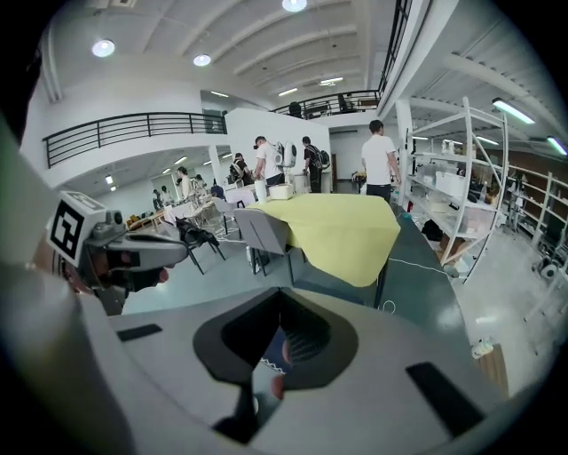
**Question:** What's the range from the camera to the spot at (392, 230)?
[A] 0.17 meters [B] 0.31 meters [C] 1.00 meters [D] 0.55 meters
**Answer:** D

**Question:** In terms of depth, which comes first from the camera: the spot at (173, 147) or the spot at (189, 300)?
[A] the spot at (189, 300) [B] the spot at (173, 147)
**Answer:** A

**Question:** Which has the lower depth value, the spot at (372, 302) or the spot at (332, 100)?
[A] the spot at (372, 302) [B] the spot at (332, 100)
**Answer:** A

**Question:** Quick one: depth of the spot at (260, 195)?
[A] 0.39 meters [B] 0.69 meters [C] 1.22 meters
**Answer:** C

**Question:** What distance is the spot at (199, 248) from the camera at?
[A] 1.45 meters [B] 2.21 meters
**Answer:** B

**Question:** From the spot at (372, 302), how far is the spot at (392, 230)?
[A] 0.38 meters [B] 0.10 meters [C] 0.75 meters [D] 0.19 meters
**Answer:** C

